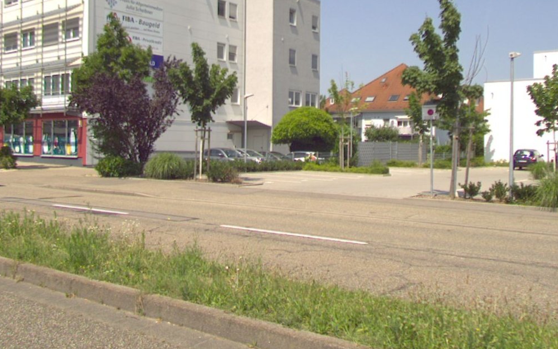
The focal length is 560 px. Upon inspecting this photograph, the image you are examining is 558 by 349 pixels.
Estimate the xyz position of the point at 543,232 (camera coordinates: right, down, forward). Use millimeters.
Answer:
(4946, 1039, 10859)

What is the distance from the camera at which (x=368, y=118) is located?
233ft

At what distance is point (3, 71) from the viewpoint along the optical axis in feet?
129

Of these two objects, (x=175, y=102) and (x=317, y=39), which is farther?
(x=317, y=39)

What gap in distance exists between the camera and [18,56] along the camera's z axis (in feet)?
128

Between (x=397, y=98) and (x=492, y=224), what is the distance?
196 feet

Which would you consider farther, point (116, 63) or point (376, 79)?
point (376, 79)

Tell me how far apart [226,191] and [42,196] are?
595 cm

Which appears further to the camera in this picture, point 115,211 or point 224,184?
point 224,184

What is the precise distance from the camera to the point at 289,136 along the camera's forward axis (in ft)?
116

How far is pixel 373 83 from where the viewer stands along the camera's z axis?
2968 inches

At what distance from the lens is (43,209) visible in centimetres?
1357

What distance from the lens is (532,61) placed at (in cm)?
4652

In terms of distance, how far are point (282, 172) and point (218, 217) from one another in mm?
17986

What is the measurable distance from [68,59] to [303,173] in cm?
1713

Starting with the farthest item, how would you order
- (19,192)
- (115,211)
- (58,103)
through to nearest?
(58,103) > (19,192) > (115,211)

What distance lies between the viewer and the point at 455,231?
1091 cm

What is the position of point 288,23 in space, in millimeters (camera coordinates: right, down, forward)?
(819, -12402, 46639)

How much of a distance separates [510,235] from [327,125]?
25.9 metres

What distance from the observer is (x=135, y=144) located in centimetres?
2364

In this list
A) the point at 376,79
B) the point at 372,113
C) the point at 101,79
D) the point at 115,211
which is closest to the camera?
the point at 115,211

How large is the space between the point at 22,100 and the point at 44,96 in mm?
5954

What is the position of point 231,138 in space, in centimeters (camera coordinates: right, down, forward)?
(-395, -285, 4573)
